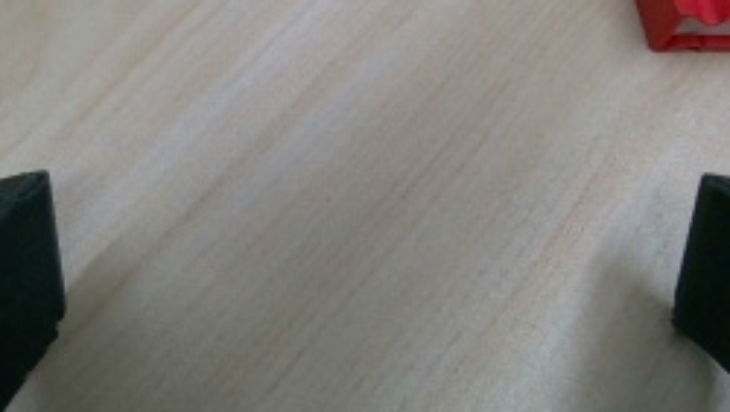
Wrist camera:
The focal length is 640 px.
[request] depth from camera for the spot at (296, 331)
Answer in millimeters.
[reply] 96 mm
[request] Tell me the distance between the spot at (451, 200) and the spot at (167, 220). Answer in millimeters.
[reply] 46 mm
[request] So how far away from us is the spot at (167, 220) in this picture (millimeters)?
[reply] 101 mm
